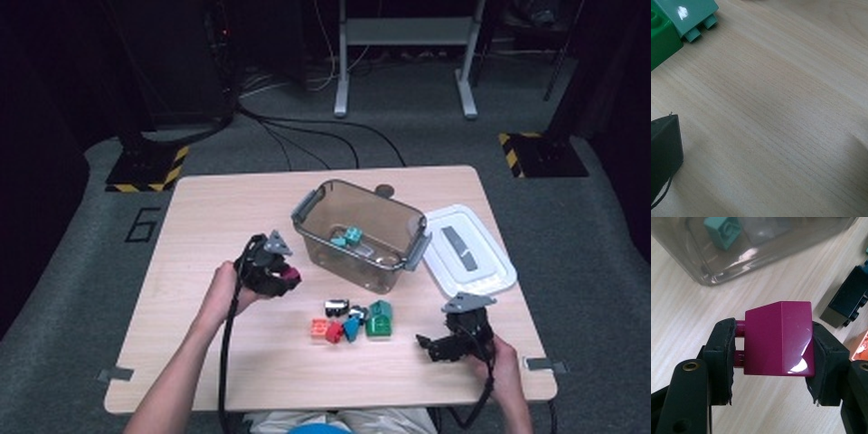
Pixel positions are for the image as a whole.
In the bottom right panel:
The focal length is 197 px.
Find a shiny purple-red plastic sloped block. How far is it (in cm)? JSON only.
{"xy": [779, 338], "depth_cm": 9.0}
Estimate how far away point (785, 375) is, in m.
0.087
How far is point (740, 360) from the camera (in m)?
0.105
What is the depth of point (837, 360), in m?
0.075
